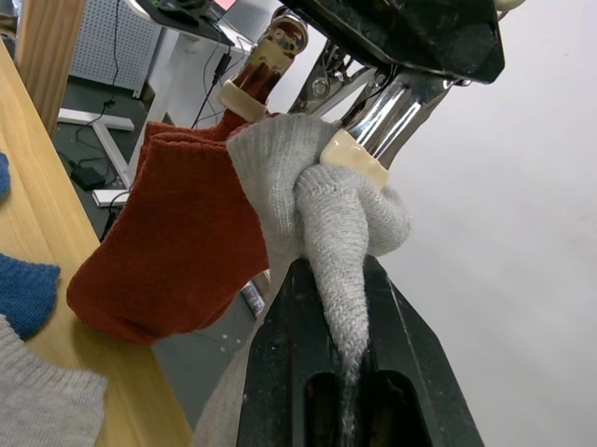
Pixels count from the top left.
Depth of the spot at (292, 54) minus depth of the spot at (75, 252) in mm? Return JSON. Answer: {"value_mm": -118}
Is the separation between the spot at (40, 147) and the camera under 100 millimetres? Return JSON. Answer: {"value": false}
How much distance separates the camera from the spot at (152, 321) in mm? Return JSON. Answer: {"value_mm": 210}
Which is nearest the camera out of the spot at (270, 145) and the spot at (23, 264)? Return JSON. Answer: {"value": "spot at (270, 145)"}
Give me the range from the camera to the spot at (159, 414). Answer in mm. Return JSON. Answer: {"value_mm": 206}
